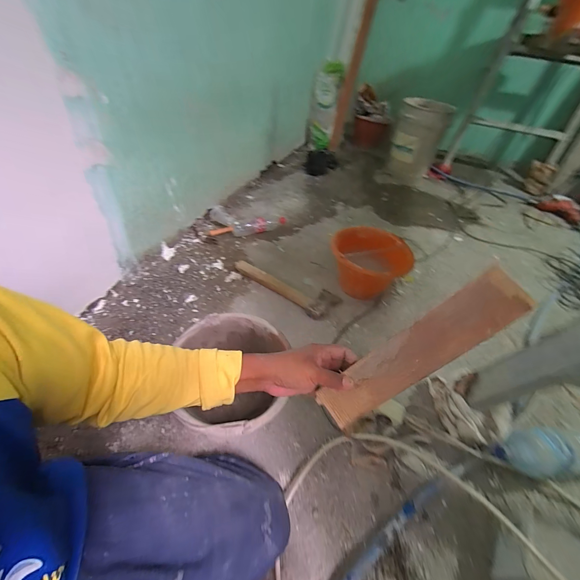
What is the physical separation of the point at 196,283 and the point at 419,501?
0.81 meters

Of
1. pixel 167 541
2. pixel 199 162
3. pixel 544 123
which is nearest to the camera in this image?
pixel 167 541

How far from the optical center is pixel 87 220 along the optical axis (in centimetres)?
75.2

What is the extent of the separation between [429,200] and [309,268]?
959 mm

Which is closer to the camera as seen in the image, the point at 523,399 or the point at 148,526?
the point at 148,526

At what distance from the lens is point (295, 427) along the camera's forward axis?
66.3 cm

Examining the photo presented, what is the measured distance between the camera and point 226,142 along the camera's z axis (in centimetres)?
125.5

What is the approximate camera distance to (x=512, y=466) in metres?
0.59

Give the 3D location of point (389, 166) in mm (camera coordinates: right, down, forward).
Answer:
(638, -789, 1820)

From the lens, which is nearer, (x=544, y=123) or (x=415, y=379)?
(x=415, y=379)

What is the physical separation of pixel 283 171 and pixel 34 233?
1288mm

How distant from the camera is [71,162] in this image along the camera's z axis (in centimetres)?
66.1

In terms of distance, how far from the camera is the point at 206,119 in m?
1.09

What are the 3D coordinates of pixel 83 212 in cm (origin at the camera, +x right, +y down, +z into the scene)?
(-53.5, -20.1, 73.8)

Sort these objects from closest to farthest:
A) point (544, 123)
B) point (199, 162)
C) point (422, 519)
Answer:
point (422, 519) → point (199, 162) → point (544, 123)

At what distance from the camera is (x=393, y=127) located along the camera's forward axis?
175.6cm

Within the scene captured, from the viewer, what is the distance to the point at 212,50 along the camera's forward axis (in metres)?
0.82

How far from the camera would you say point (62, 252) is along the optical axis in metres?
0.74

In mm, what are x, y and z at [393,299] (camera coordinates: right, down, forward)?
(355, 33, 972)

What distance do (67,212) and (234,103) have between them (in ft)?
2.51

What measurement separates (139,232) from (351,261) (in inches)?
25.79

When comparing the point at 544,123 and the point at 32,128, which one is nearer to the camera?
the point at 32,128

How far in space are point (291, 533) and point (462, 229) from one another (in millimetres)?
1403
